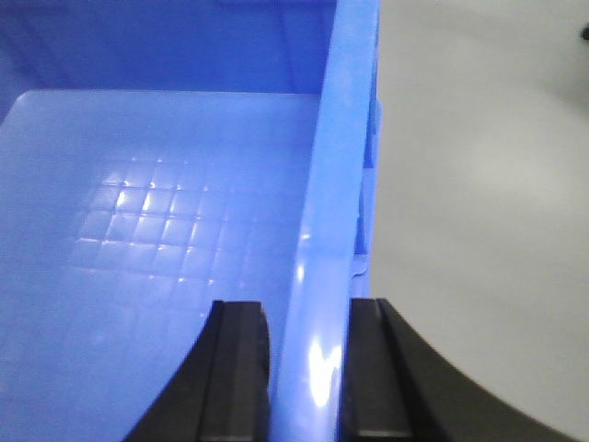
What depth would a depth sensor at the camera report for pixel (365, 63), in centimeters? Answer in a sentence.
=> That's 16.8 centimetres.
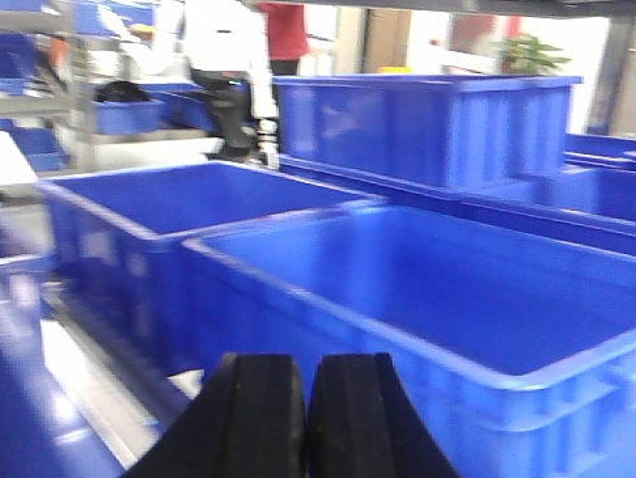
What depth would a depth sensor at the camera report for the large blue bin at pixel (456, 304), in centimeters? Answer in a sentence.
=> That's 76.6 centimetres.
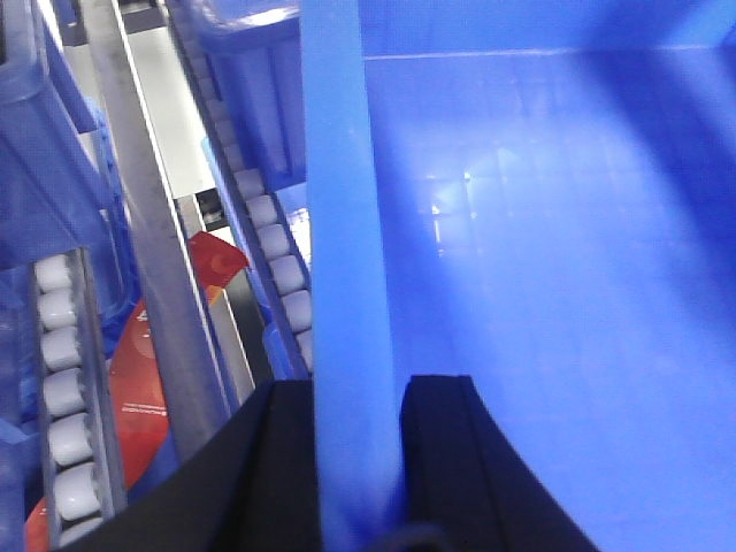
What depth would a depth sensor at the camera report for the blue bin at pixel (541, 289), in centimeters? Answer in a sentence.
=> That's 28.8 centimetres.
